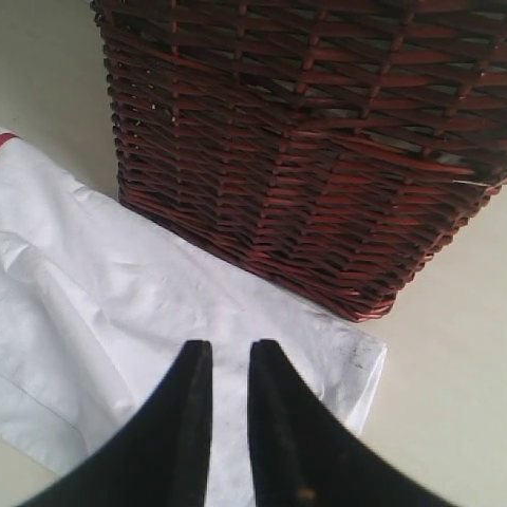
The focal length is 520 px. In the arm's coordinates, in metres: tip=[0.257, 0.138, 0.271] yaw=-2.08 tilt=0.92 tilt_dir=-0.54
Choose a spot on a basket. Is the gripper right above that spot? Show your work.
Basket: pixel (318, 142)
Where the gripper would land: (204, 503)
Gap right in the picture: about 0.062 m
Gap up in the picture: about 0.185 m
Picture right, in the arm's axes = (cos(yaw), sin(yaw)) = (cos(-2.08), sin(-2.08)) = (-0.487, -0.873)
Picture up, in the arm's axes = (-sin(yaw), cos(yaw)) = (0.873, -0.487)
Move = gap right * picture right + gap up * picture up = 0.062 * (-0.487, -0.873) + 0.185 * (0.873, -0.487) = (0.131, -0.144) m
Goal = tip + move = (0.257, 0.138) + (0.131, -0.144) = (0.388, -0.006) m
Length of the move = sqrt(0.131^2 + (-0.144)^2) = 0.195 m
Lined up (within 0.02 m)? 0.195 >= 0.02, so no
